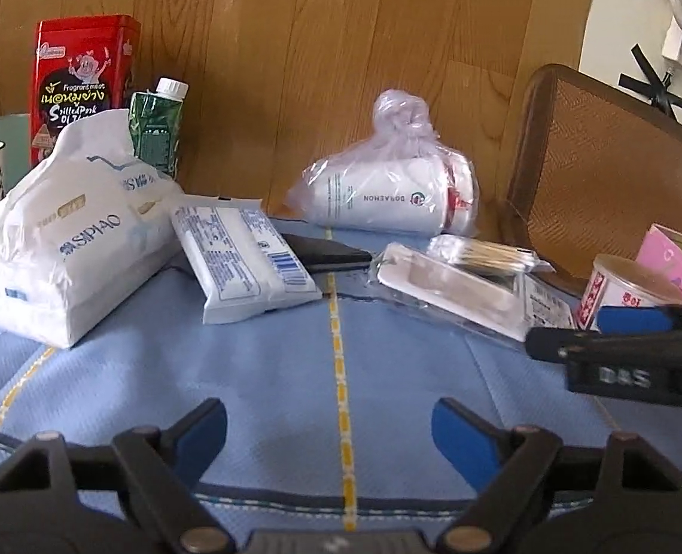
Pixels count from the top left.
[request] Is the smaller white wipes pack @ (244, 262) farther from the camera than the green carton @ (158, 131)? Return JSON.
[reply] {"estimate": false}
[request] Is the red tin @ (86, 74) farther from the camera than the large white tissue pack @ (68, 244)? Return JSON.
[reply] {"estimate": true}
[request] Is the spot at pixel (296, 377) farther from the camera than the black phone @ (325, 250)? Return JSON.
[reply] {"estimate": false}
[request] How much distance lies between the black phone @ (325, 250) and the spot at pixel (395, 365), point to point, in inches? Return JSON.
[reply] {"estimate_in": 5}
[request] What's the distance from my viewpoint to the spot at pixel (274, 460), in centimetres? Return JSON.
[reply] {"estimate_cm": 16}
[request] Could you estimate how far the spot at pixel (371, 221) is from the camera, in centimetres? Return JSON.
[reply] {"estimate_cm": 42}
